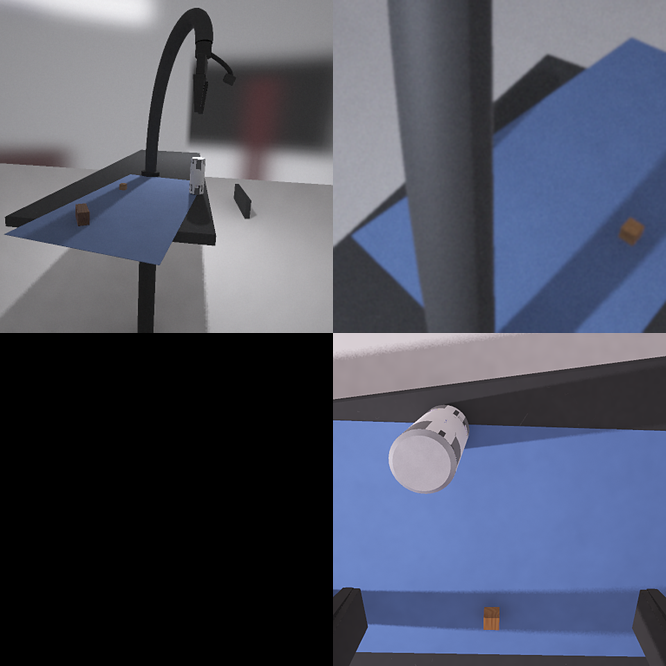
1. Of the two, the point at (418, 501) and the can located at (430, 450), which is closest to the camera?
The can located at (430, 450).
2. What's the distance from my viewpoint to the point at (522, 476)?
About 41 cm.
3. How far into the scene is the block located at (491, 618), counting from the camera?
About 47 cm.
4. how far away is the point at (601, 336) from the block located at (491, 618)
About 106 cm.
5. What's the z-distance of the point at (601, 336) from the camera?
About 115 cm.
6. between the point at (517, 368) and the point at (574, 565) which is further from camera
The point at (517, 368).
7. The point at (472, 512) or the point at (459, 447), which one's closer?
The point at (459, 447).
